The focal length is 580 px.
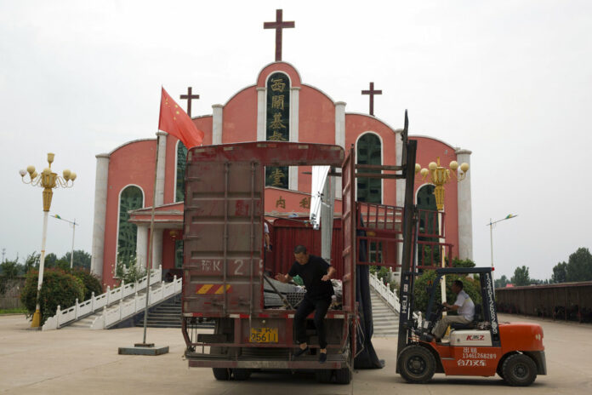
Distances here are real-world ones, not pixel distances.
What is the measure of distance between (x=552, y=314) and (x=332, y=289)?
1329 inches

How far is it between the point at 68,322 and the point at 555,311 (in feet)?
94.9

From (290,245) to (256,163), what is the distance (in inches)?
195

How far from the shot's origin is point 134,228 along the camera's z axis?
3903cm

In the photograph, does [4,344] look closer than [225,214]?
No

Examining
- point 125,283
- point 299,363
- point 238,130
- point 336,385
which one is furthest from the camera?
point 238,130

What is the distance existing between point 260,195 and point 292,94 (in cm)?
3189

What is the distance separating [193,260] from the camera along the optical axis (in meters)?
7.88

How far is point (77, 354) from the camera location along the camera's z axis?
47.3ft

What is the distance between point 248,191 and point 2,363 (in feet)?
25.9

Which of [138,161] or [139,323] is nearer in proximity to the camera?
[139,323]

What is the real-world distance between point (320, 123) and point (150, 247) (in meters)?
26.3

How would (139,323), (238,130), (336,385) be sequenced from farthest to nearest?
(238,130) > (139,323) > (336,385)

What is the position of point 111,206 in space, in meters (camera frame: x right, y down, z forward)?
(-12.61, 0.61, 39.88)

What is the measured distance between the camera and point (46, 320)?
24.0 meters

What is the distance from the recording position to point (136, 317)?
1029 inches

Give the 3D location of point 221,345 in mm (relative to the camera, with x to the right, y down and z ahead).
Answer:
(-987, 1958, 7727)

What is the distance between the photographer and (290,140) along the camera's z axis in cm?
3834

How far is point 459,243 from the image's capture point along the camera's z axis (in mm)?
38344

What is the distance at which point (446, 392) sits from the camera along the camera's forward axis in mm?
9281

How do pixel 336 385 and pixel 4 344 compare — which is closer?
pixel 336 385

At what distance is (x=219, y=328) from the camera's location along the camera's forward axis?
27.3 ft

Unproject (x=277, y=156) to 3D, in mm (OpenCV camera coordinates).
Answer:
(-257, -579, 8180)
